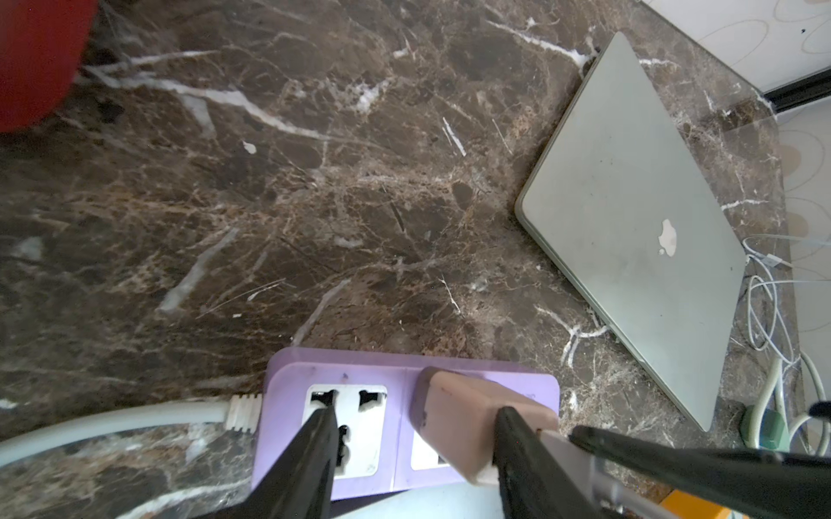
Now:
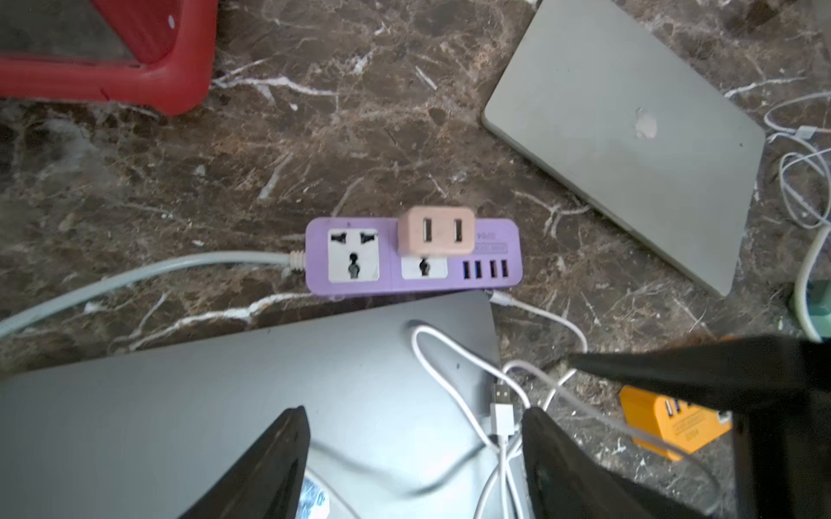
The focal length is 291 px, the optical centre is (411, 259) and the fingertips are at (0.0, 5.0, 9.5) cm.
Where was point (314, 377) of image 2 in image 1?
out of view
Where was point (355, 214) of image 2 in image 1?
[334, 343]
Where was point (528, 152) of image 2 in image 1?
[560, 261]
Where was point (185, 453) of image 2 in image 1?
out of view
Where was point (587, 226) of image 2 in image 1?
[602, 352]
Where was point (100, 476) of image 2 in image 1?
out of view
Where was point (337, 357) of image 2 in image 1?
out of view
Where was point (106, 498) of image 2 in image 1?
out of view
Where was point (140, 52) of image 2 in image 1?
out of view
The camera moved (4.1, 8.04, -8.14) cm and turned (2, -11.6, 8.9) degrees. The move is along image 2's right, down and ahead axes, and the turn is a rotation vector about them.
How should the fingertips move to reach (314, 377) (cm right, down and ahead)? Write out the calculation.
Match in image 1: out of view, so can't triangulate
Depth by eye ~ 19.5 cm
Right of the camera ~ -6.5 cm
Down from the camera ~ 7.4 cm
From the fingertips = (right, down, depth) - fingertips = (-6.5, 7.4, 19.5) - (0.0, 5.0, 9.5) = (-6.5, 2.4, 10.0) cm
Would closing now pinch that exact spot? no
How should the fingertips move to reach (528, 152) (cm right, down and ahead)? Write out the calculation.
Match in image 1: (560, 261)
Lens distortion: small
With the camera's turn undone = (560, 261) rotated by (-2, 11.6, -8.9) degrees = (643, 241)
Parallax in x = 643 - 528 = 115 px
Pixels from centre = 643 - 411 = 232 px
Depth = (focal length * move right - pixels from centre * move ahead) / parallax = (291 * 4.1 - 232 * (-8.14)) / 115 = (1193.1 - (-1888.48)) / 115 = 3081.58 / 115 = 26.8 cm
Right of the camera ~ 10.8 cm
Down from the camera ~ -9.2 cm
From the fingertips = (right, down, depth) - fingertips = (10.8, -9.2, 26.8) - (0.0, 5.0, 9.5) = (10.8, -14.2, 17.3) cm
Would closing now pinch that exact spot? no
